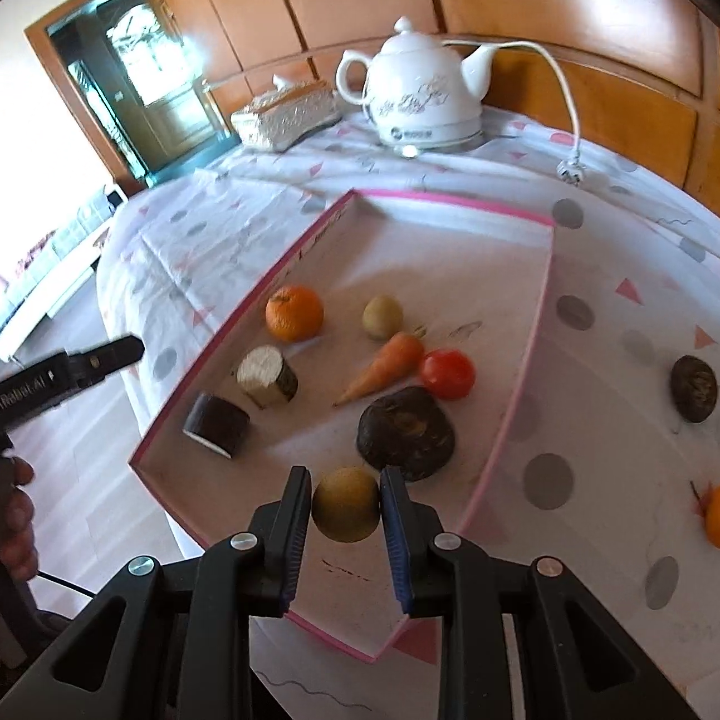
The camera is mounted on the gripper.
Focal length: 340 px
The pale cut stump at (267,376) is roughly 32 millimetres across.
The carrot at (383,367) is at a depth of 191 millimetres.
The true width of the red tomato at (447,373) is 30 millimetres.
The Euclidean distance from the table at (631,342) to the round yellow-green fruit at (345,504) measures 219 millimetres.
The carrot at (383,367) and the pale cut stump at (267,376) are 67 millimetres apart.
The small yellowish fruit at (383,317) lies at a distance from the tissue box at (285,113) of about 504 millimetres.
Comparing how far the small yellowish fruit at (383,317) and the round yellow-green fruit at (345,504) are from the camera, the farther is the small yellowish fruit.
